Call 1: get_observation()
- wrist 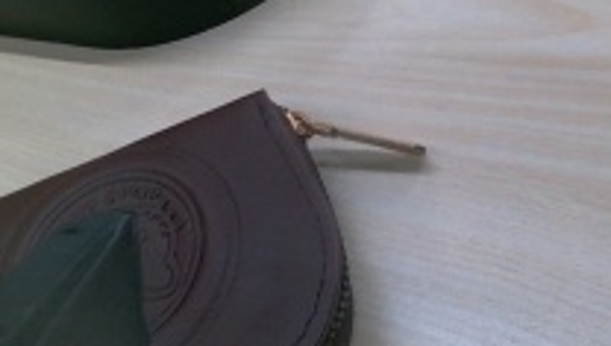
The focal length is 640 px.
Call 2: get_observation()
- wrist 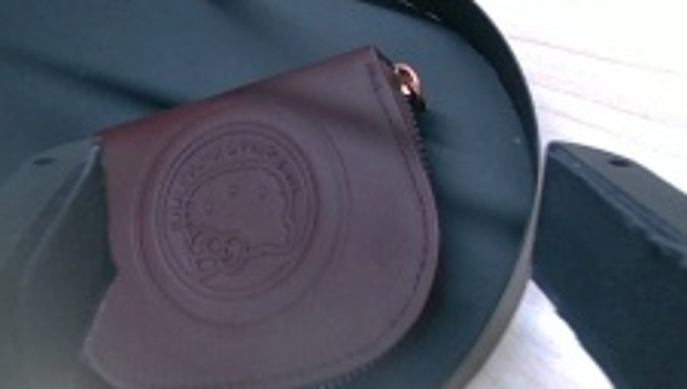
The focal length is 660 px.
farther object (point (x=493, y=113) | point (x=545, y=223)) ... point (x=493, y=113)
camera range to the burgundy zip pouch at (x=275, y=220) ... 17.1 cm
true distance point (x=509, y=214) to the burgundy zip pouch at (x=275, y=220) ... 6.4 cm
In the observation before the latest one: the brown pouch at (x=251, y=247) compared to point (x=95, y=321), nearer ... point (x=95, y=321)
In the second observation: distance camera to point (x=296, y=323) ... 16.4 cm
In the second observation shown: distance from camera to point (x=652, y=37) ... 19.2 cm
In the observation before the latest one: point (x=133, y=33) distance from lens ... 22.7 cm
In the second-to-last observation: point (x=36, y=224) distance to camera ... 16.3 cm
